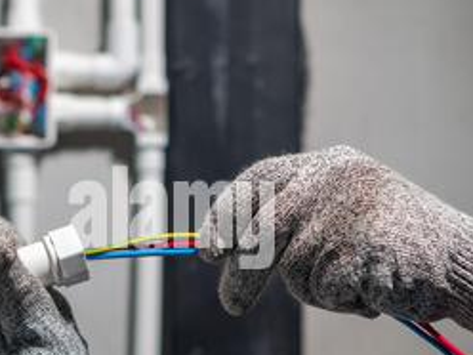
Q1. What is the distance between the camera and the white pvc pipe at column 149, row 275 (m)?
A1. The depth is 0.802 m.

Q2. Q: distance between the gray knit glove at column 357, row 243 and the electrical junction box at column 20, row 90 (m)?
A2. It's about 0.345 m.

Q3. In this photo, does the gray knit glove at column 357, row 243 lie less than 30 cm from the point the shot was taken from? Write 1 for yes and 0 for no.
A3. 0

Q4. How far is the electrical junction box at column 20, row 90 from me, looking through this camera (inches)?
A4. Its depth is about 30.4 in.

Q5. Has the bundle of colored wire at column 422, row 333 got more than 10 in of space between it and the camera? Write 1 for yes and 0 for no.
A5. 1

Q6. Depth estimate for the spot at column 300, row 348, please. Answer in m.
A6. About 0.838 m.

